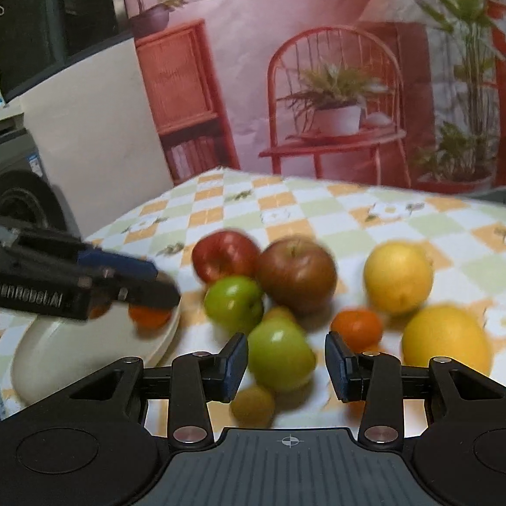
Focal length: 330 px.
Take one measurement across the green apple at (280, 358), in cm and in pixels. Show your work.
Actual span ≈ 5.0 cm
Edge pixels: (261, 321), (297, 390)
Span in the image = √((297 - 261)² + (390 - 321)²) = 78 px
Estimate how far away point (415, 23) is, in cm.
72.6
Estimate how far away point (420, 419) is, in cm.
16.2
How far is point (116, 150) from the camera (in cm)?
111.5
